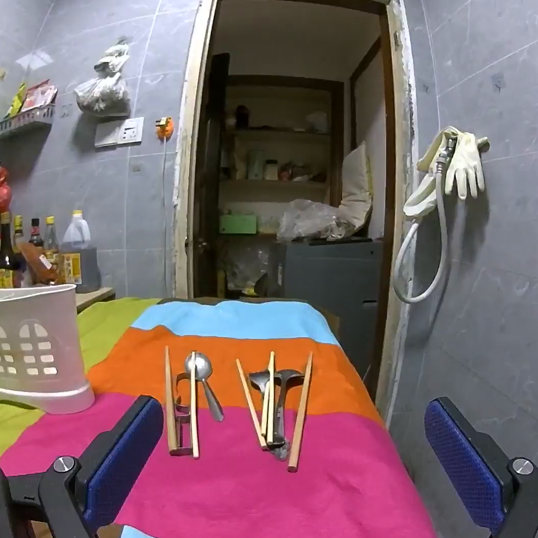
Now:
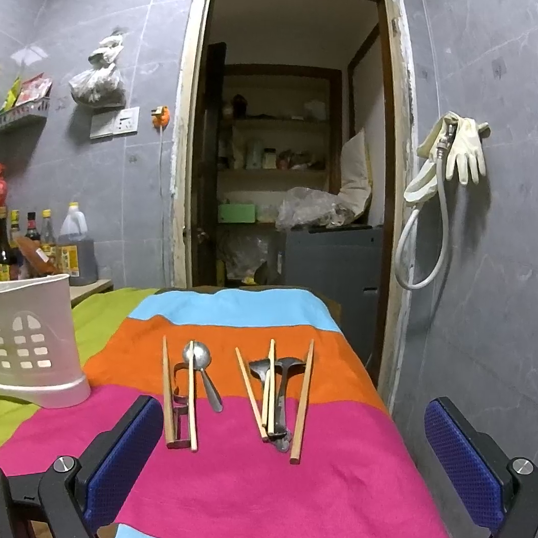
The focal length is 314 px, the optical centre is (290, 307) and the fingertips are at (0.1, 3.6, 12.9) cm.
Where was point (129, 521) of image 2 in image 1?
[132, 523]
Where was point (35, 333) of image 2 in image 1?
[42, 341]
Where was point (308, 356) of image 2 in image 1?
[306, 368]
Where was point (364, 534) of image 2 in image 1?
[357, 537]
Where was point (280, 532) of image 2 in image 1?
[276, 535]
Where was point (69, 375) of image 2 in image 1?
[74, 382]
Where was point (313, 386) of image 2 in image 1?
[311, 398]
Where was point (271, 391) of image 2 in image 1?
[271, 402]
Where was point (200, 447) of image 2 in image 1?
[202, 455]
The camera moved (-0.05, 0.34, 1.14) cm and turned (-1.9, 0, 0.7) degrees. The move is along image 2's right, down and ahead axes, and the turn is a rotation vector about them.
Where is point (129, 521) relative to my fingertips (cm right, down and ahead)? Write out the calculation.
Match in image 1: (132, 523)
Lens distortion: too large to triangulate
Depth ≈ 14.0 cm
Right of the camera ≈ -10.0 cm
Down from the camera ≈ 13.3 cm
Offset = (right, down, depth) − fingertips = (-10.0, 13.3, 14.0) − (0.1, 3.6, 12.9) = (-10.1, 9.7, 1.1) cm
Would the fingertips close on that exact spot? no
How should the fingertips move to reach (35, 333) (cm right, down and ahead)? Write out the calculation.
Match in image 1: (42, 341)
Lens distortion: too large to triangulate
Depth ≈ 22.7 cm
Right of the camera ≈ -24.6 cm
Down from the camera ≈ 2.6 cm
Offset = (right, down, depth) − fingertips = (-24.6, 2.6, 22.7) − (0.1, 3.6, 12.9) = (-24.7, -1.0, 9.8) cm
Would the fingertips close on that exact spot? no
